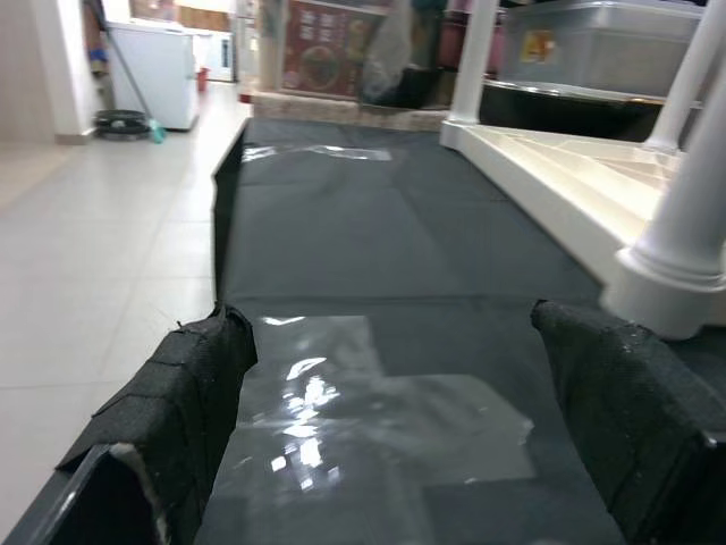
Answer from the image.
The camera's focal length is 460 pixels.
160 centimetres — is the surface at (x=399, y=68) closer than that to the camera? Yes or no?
yes
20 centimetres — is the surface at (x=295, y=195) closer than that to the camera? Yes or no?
no
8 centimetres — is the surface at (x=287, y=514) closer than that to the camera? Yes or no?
no
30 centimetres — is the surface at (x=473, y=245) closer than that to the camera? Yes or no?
no
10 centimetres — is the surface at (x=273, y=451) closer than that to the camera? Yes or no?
no
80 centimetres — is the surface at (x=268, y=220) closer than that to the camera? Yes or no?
yes
